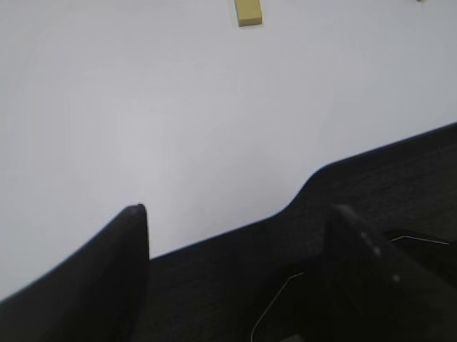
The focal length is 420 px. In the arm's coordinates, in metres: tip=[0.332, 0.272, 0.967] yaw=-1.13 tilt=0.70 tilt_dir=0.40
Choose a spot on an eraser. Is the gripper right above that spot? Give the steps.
Eraser: pixel (248, 5)
Going straight down, the gripper lands at: (215, 265)
Gap right in the image ≈ 0.021 m
Gap up in the image ≈ 0.213 m
Image right, in the arm's axes = (cos(yaw), sin(yaw)) = (cos(-1.13), sin(-1.13)) = (0.427, -0.904)
Image up, in the arm's axes = (-sin(yaw), cos(yaw)) = (0.904, 0.427)
Move = gap right · image right + gap up · image up = 0.021 · (0.427, -0.904) + 0.213 · (0.904, 0.427) = (0.202, 0.072) m
Target = tip + move = (0.332, 0.272) + (0.202, 0.072) = (0.534, 0.344) m
Distance to move = √(0.202² + 0.072²) = 0.214 m
Lined up (within 0.02 m)? 0.214 ≥ 0.02, so no
